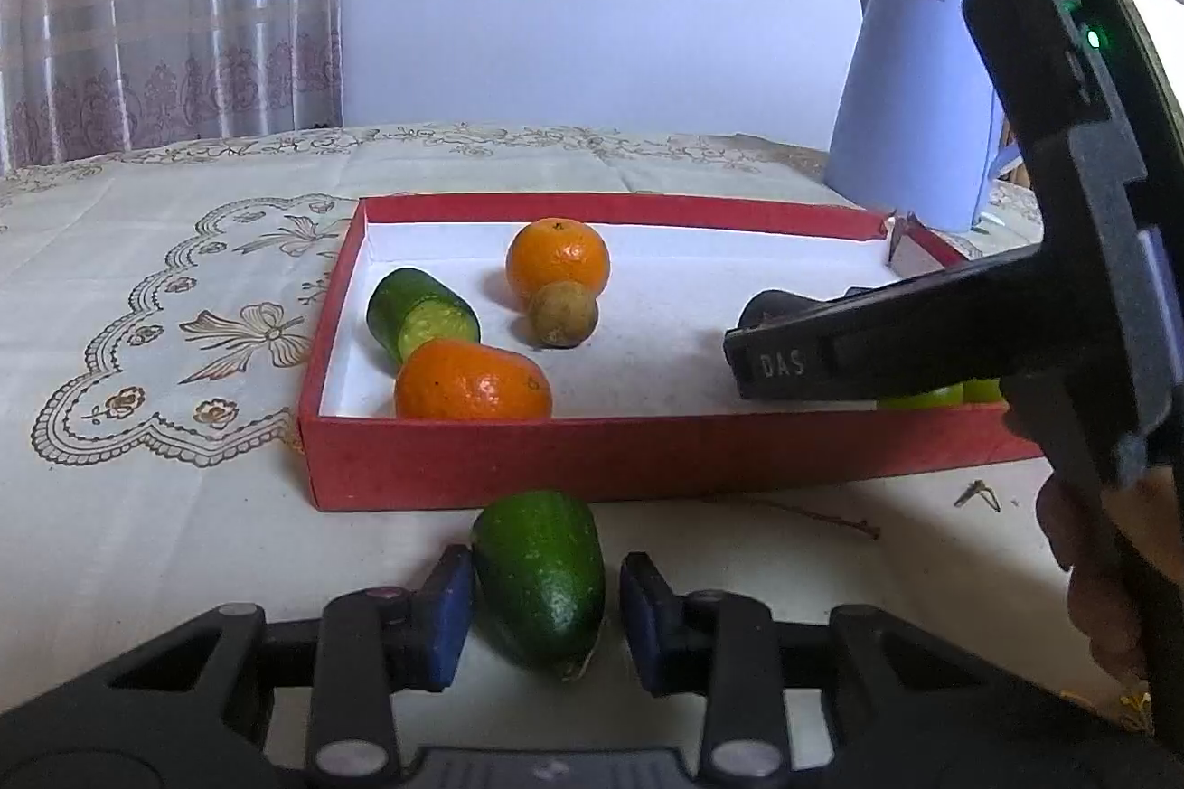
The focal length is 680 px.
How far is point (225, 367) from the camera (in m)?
0.243
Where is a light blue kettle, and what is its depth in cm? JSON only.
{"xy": [918, 120], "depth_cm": 46.0}
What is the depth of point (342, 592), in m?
0.162
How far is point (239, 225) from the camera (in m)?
0.375
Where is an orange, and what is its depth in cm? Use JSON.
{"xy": [451, 378], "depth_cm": 18.0}
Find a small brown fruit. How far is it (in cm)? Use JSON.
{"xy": [561, 308], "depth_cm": 25.3}
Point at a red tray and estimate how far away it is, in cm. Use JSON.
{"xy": [371, 459], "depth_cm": 17.5}
